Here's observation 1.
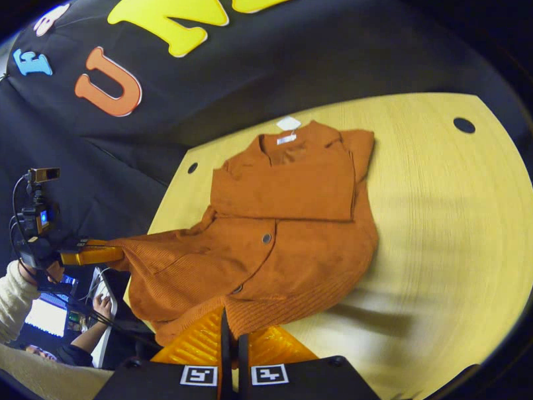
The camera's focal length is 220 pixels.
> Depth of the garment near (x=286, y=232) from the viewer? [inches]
14.9 inches
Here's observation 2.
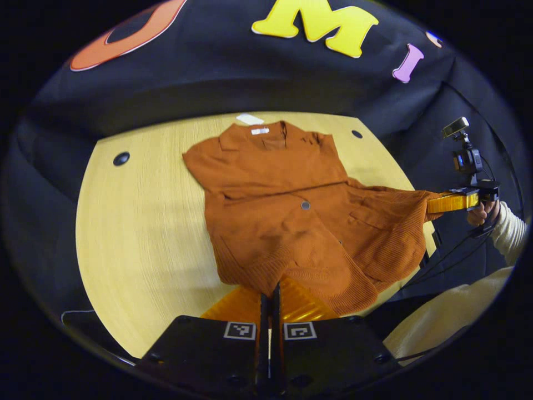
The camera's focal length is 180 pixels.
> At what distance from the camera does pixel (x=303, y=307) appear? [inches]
3.3 inches
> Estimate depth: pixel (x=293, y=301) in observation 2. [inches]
3.6 inches
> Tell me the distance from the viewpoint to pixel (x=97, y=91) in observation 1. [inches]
17.9 inches
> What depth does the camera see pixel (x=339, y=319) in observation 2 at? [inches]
2.4 inches
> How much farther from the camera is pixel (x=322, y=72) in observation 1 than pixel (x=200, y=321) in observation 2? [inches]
13.5 inches
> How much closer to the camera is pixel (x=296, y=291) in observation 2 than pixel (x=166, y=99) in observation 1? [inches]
16.5 inches
